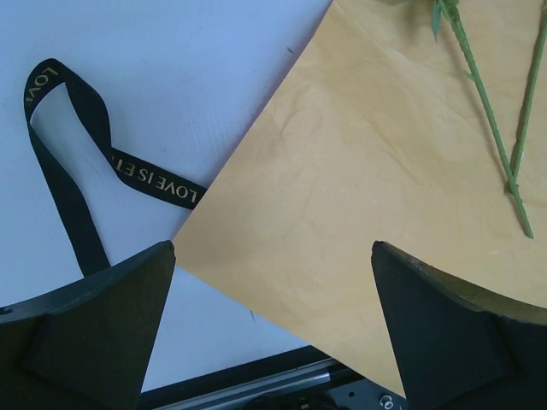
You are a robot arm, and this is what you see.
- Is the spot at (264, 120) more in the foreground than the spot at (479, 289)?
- nope
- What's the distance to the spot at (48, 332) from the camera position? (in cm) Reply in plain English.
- I'd estimate 6.8 cm.
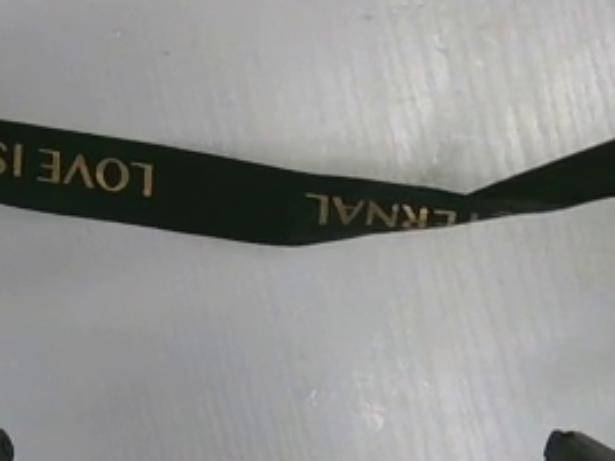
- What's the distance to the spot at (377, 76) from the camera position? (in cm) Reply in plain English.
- I'd estimate 26.7 cm.
